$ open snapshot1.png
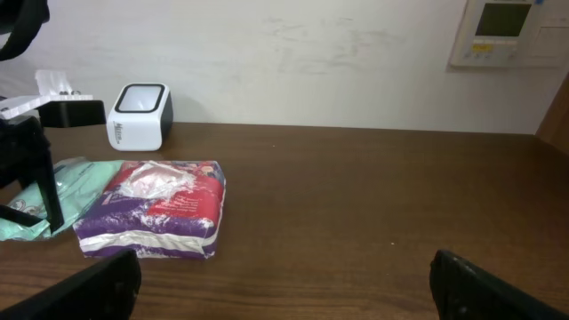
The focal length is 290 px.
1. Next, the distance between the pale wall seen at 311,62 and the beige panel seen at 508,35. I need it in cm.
About 37.6 centimeters.
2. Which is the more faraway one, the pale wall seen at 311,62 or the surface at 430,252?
The pale wall seen at 311,62.
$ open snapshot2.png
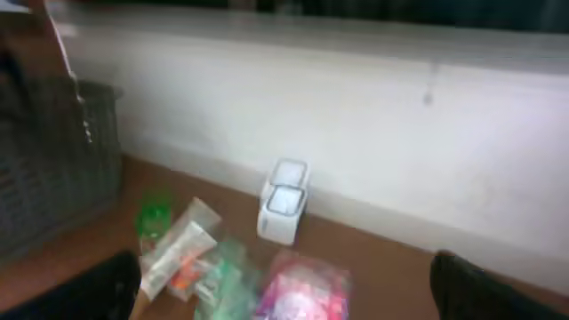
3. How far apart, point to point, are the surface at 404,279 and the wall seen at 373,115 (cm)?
About 32.0 centimeters.
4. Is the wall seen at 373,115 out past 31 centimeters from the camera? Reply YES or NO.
YES.
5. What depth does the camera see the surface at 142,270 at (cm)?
About 47.5 centimeters.
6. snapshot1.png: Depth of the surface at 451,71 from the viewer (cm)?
About 57.8 centimeters.
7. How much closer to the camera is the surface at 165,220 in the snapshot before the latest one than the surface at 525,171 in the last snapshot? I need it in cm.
24.6 centimeters.
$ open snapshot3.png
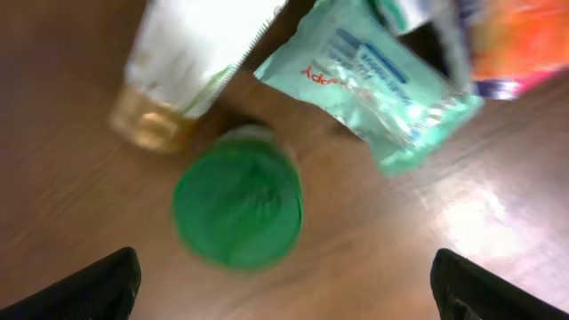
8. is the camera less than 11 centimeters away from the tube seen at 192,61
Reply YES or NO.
NO.
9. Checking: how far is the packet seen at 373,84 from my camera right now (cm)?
About 16.3 centimeters.
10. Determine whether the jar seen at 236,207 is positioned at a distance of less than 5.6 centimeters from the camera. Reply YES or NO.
NO.
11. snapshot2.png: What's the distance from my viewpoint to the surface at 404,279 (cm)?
About 52.8 centimeters.
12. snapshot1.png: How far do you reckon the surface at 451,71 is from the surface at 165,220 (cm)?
About 59.3 centimeters.
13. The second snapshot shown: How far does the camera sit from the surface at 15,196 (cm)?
About 52.9 centimeters.
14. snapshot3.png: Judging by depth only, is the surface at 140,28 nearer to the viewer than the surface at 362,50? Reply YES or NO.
NO.
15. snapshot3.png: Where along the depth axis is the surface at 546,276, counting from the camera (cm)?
About 24.7 centimeters.
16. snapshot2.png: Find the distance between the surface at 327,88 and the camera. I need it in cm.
About 61.1 centimeters.
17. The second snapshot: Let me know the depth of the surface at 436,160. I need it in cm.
About 58.3 centimeters.
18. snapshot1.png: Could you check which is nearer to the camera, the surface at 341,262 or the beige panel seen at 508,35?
The surface at 341,262.
